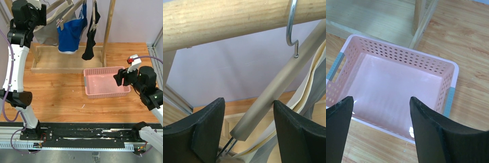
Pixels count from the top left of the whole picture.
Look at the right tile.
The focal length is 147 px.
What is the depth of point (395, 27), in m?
0.493
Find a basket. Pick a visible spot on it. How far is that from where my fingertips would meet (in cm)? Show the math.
Where the fingertips would meet: pixel (381, 99), depth ≈ 14.9 cm
Basket: pixel (404, 50), depth ≈ 38.0 cm
Forward = object depth − fingertip depth = 38.0 − 14.9 = 23.1 cm
Right of the fingertips ≈ 5.0 cm
Down from the fingertips ≈ -9.6 cm
Straight-line distance = √(forward² + right² + down²) = √(23.1² + 5.0² + (-9.6)²) = 25.5 cm
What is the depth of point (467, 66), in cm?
43.2
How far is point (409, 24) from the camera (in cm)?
49.5
